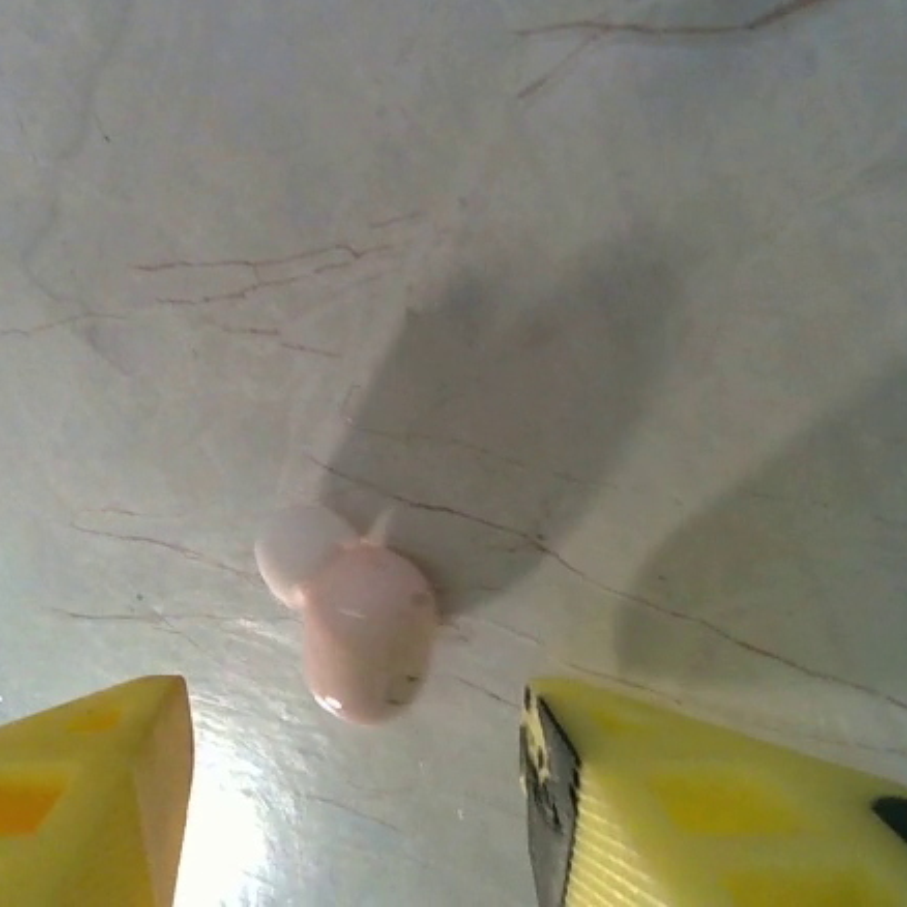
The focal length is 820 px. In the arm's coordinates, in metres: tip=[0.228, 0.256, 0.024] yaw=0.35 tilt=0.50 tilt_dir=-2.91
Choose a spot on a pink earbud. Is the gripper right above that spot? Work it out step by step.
Pink earbud: at (357, 622)
Where the gripper would land: (380, 684)
Error right in the image ≈ -0.004 m
Error up in the image ≈ 0.007 m
Image right, in the arm's axes = (cos(yaw), sin(yaw)) = (cos(0.35), sin(0.35)) = (0.939, 0.343)
Image up, in the arm's axes = (-sin(yaw), cos(yaw)) = (-0.343, 0.939)
Move = error right × image right + error up × image up = -0.004 × (0.939, 0.343) + 0.007 × (-0.343, 0.939) = (-0.006, 0.005) m
New position = tip + move = (0.228, 0.256) + (-0.006, 0.005) = (0.222, 0.261) m
Length of the move = √((-0.006)² + 0.005²) = 0.008 m
Lined up (within 0.02 m)? 0.008 < 0.02, so yes
